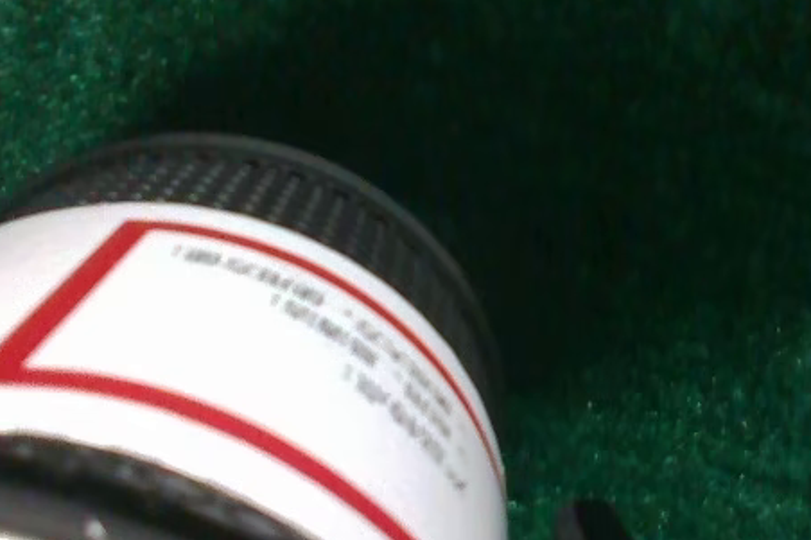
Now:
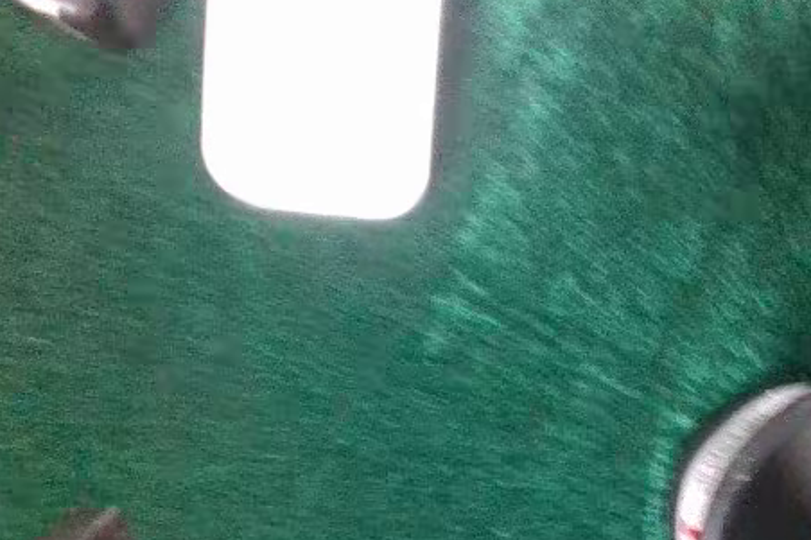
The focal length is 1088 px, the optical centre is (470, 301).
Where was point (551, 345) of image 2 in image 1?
out of view
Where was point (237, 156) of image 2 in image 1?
out of view
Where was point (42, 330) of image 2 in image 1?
out of view
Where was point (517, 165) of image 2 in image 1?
out of view
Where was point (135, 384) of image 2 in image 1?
out of view
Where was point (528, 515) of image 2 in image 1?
out of view
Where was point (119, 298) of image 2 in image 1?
out of view
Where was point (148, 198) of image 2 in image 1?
out of view
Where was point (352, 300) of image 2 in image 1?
out of view
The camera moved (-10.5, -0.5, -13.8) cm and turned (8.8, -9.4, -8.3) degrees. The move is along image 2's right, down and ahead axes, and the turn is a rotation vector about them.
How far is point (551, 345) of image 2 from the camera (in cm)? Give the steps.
Same point in image 1: out of view, so can't triangulate
Estimated depth: about 33.0 cm
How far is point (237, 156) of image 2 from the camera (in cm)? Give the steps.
Same point in image 1: out of view, so can't triangulate
Estimated depth: about 32.8 cm
